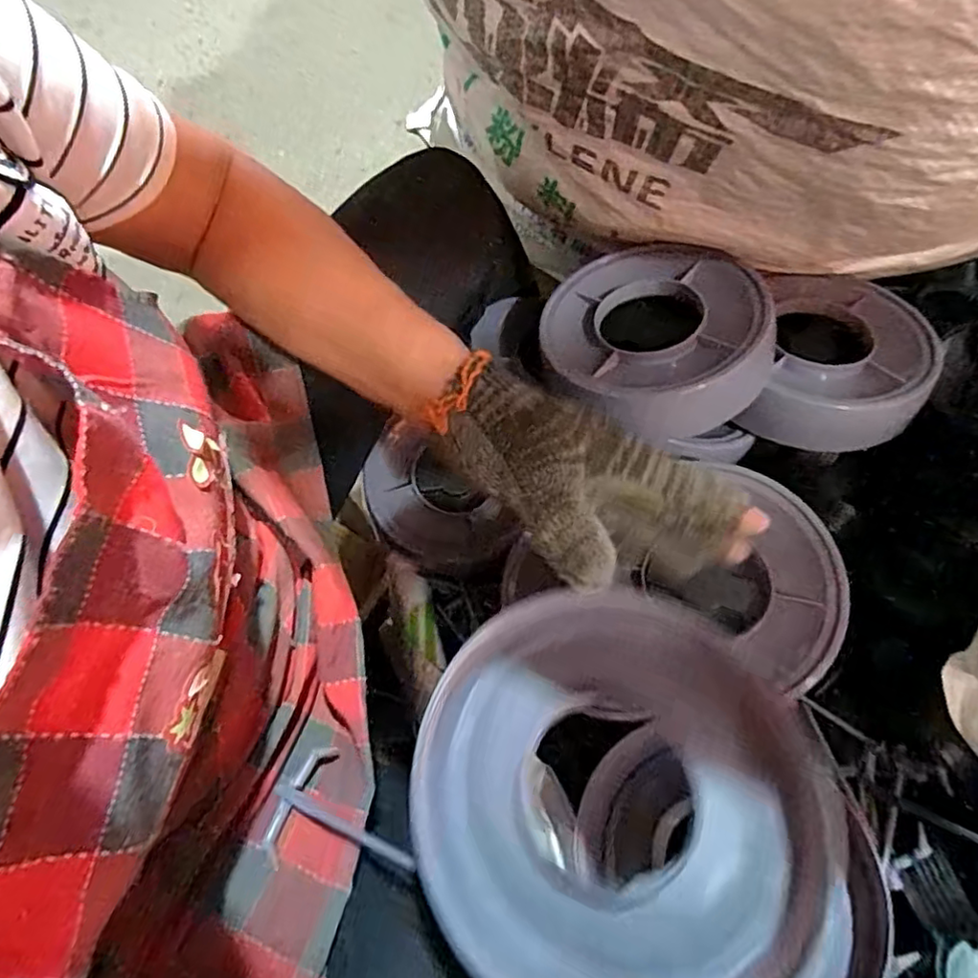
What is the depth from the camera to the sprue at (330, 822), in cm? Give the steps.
Edge pixels: (260, 840), (416, 868)
True size across the view ≈ 8.8 cm
Size in pixels = √((416 - 260)² + (868 - 840)²) = 158 px
Focal length ≈ 620 px
Distance = focal length · true size / size in pixels = 620 · 8.8 / 158 = 34.5 cm
